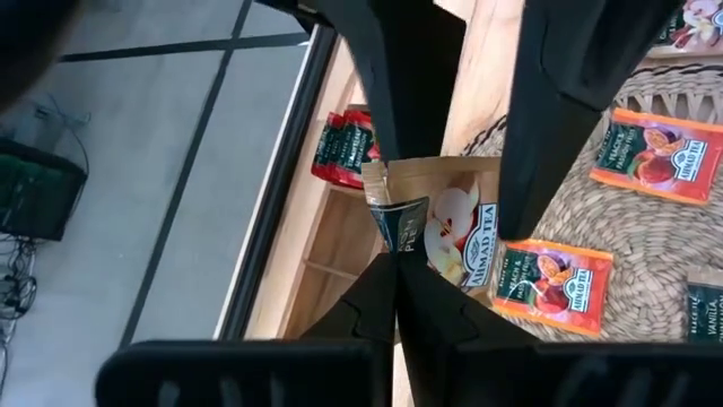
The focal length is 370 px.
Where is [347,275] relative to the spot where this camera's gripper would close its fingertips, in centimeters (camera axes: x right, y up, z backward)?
(-2.7, -5.0, -26.0)

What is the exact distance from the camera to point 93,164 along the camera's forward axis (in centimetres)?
218.9

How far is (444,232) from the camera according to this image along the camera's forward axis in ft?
0.380

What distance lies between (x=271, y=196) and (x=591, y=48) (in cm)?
39.4

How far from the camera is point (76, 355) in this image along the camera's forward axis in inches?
71.38

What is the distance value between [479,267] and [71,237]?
102.82 inches

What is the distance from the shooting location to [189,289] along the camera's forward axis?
1591 mm

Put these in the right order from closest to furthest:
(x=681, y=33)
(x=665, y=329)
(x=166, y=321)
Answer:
(x=665, y=329) < (x=681, y=33) < (x=166, y=321)

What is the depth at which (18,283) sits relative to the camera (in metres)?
2.202

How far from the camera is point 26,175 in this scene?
1.977 m

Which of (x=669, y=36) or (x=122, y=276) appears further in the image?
(x=122, y=276)

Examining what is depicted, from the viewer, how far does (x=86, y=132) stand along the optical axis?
2.312 meters

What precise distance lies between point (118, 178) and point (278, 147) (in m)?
2.044

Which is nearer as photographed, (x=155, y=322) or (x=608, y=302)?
(x=608, y=302)

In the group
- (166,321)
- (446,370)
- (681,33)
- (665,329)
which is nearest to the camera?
(446,370)

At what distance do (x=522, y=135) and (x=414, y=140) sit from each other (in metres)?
0.035

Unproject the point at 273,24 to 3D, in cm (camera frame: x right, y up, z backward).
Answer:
(-44.2, 89.7, -179.0)

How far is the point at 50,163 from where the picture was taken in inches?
81.71

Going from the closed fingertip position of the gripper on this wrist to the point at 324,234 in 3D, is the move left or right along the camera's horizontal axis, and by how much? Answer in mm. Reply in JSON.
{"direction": "left", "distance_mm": 49}

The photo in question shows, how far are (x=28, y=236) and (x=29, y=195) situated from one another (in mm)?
242

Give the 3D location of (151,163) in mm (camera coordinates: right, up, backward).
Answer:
(-1132, 231, -1943)

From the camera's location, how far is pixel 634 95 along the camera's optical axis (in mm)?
297

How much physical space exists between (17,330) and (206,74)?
1.831m

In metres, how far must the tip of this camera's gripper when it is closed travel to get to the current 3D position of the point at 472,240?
0.031

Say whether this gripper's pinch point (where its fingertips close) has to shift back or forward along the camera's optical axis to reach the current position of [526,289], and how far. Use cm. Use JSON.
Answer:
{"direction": "forward", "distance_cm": 18.5}

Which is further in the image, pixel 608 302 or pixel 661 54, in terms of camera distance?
pixel 661 54

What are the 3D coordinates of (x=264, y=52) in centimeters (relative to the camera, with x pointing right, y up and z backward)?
(-48.0, 74.7, -176.8)
